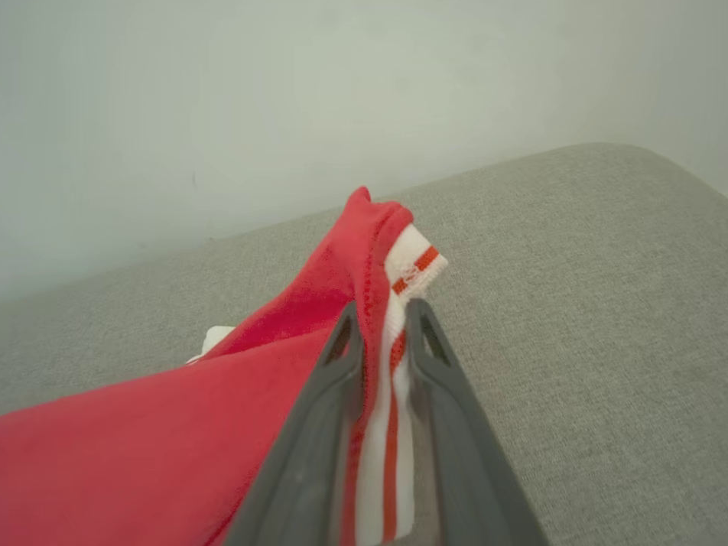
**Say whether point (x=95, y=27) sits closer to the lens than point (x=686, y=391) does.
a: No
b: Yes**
a: No

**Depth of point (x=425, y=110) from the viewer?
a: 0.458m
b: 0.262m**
a: 0.458m

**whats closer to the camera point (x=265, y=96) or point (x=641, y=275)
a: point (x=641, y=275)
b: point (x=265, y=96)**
a: point (x=641, y=275)

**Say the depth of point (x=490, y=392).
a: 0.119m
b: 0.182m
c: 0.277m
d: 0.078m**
b: 0.182m

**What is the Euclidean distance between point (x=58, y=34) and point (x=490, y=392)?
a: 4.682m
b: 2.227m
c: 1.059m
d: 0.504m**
d: 0.504m

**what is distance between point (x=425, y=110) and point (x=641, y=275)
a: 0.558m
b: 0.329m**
b: 0.329m

